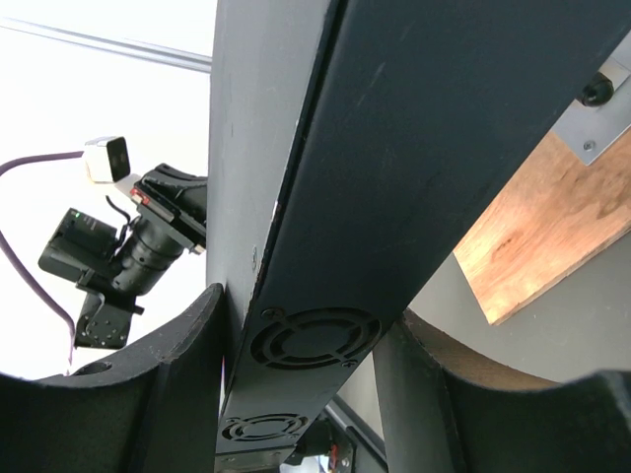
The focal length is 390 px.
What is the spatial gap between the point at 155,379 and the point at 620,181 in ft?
1.175

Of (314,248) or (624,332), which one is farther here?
(624,332)

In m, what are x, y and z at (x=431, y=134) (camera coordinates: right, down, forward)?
(0.019, -0.017, 0.062)

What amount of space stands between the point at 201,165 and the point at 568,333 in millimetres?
823

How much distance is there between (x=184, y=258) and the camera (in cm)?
94.7

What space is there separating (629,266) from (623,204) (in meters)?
0.048

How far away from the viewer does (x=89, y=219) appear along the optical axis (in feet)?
1.338

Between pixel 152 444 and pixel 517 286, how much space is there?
0.387m

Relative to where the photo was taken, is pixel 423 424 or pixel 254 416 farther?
pixel 254 416

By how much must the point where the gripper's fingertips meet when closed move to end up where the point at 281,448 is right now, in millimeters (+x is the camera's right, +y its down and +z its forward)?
(-13, 84, 41)

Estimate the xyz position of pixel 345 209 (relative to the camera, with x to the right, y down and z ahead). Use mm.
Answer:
(6, -6, 72)

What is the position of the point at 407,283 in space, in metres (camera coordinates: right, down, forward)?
(0.022, 0.011, 0.094)

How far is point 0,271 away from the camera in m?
0.769

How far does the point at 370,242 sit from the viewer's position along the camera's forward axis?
0.080 metres

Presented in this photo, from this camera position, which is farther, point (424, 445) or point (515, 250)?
point (515, 250)

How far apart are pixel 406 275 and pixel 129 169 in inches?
15.84

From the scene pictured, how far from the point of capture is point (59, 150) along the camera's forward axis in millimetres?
827

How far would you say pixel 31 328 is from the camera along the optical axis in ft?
2.592

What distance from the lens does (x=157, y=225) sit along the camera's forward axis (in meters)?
0.394

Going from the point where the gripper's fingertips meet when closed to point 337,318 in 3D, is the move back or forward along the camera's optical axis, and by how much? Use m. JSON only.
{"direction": "back", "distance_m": 0.047}

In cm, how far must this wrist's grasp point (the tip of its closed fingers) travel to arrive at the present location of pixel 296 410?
4.7

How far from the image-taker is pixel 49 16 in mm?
781

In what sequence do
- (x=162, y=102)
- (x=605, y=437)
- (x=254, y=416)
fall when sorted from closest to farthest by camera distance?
(x=605, y=437) < (x=254, y=416) < (x=162, y=102)

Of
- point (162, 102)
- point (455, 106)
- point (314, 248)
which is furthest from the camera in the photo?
point (162, 102)

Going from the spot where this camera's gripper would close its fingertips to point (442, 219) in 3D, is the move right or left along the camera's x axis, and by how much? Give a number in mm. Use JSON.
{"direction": "right", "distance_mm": 29}

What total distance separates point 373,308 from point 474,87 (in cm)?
6.0

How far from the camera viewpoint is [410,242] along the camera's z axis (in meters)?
0.082
